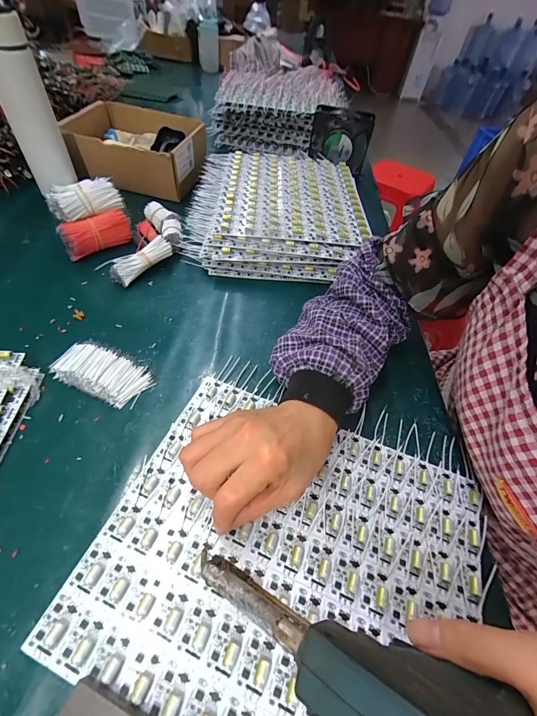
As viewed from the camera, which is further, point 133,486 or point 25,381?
point 25,381

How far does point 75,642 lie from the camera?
0.207 meters

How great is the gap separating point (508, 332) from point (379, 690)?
0.730 feet

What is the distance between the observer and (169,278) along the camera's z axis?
0.457 m

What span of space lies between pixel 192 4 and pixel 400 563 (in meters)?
1.892

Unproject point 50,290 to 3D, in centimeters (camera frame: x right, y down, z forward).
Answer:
(-29.2, -9.1, 41.9)

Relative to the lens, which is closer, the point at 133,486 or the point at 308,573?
the point at 308,573

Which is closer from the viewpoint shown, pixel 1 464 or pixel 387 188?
pixel 1 464

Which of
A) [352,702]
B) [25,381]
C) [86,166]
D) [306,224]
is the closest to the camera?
[352,702]

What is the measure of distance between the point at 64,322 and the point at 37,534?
0.786ft

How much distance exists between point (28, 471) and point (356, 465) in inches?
11.59

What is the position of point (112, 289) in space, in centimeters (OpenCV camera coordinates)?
(-21.6, -9.5, 43.2)

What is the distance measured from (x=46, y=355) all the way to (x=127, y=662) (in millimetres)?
295

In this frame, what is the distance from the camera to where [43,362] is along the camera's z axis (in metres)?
0.343

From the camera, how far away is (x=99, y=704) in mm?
182

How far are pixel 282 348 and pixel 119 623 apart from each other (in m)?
0.255

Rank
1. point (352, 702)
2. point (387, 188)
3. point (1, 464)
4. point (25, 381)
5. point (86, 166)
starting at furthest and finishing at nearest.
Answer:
point (387, 188) → point (86, 166) → point (25, 381) → point (1, 464) → point (352, 702)

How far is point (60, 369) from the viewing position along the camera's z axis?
33.4 centimetres

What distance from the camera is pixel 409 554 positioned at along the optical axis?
0.255 meters

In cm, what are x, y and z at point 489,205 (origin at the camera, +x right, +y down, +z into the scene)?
(17.1, -11.8, 24.0)

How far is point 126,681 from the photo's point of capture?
198 mm

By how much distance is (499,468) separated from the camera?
0.759 ft

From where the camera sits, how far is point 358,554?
253 mm
